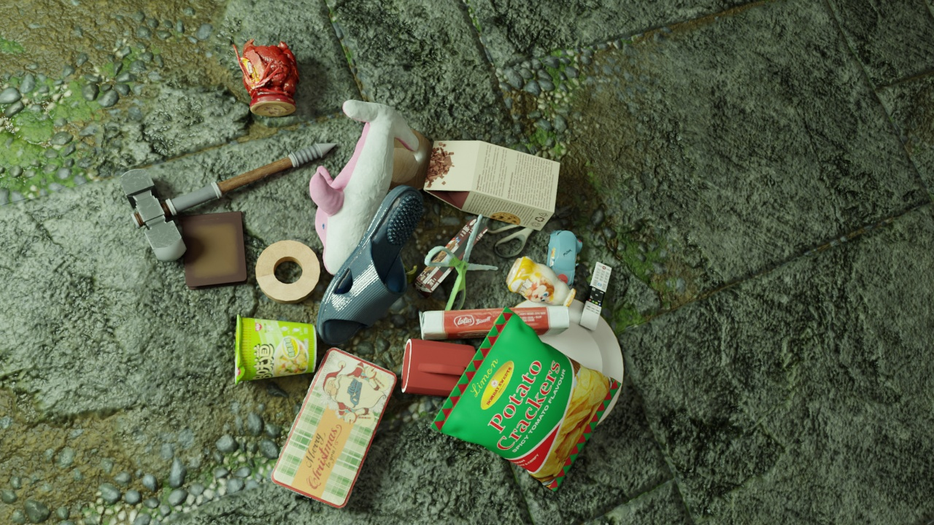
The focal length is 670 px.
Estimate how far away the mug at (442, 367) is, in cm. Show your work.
Edge pixels: (404, 353), (475, 353)
Real size: about 10.4 cm
Apparent size = 475 - 404 = 71 px
Distance = focal length * real size / apparent size = 670 * 10.4 / 71 = 98.1 cm
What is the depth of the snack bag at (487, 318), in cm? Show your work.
Edge pixels: (419, 326), (569, 319)
Real size: about 22.9 cm
Apparent size = sqrt((569 - 419)^2 + (326 - 319)^2) = 150 px
Distance = focal length * real size / apparent size = 670 * 22.9 / 150 = 102.3 cm
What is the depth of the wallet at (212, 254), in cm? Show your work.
Edge pixels: (209, 213), (217, 285)
Real size: about 10.9 cm
Apparent size = sqrt((217 - 209)^2 + (285 - 213)^2) = 72 px
Distance = focal length * real size / apparent size = 670 * 10.9 / 72 = 101.4 cm
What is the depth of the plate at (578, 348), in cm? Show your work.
Edge pixels: (523, 301), (606, 416)
Real size: about 22.9 cm
Apparent size = sqrt((606 - 523)^2 + (416 - 301)^2) = 142 px
Distance = focal length * real size / apparent size = 670 * 22.9 / 142 = 108.0 cm
